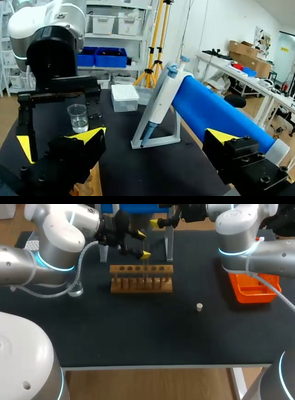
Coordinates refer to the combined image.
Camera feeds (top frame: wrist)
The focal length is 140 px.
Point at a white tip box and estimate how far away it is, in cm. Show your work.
Pixel: (124, 96)
Edges: (111, 98), (139, 98)
Apparent size = 139 - 111 = 28 px
Physical size: about 11.0 cm
Depth = focal length * physical size / apparent size = 140 * 11.0 / 28 = 55.0 cm
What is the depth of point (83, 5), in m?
0.270
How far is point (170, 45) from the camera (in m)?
2.521
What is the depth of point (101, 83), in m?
1.758
